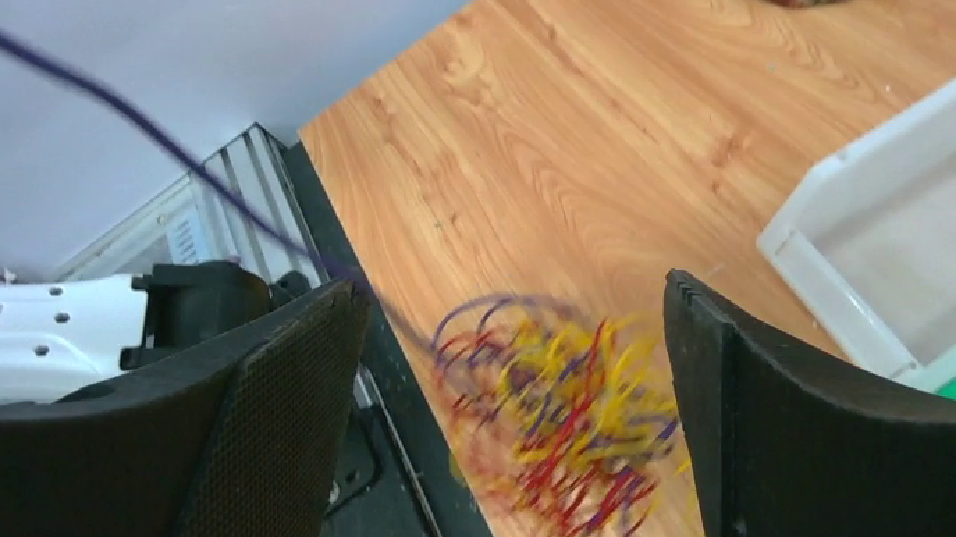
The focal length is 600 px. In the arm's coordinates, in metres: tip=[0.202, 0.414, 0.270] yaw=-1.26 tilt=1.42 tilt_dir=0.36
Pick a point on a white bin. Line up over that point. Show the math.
White bin: at (951, 230)
Spot straight below the gripper: (666, 452)
Gap right in the picture ~ 0.187 m
Gap up in the picture ~ 0.117 m
Picture right, in the arm's axes = (cos(yaw), sin(yaw)) = (cos(-1.26), sin(-1.26)) = (0.306, -0.952)
Picture up, in the arm's axes = (-sin(yaw), cos(yaw)) = (0.952, 0.306)
Move = gap right * picture right + gap up * picture up = 0.187 * (0.306, -0.952) + 0.117 * (0.952, 0.306) = (0.169, -0.142) m
New position = tip + move = (0.202, 0.414) + (0.169, -0.142) = (0.371, 0.272) m
Distance to move = sqrt(0.169**2 + (-0.142)**2) = 0.221 m
Lined up before moving (within 0.02 m)? 0.221 >= 0.02, so no
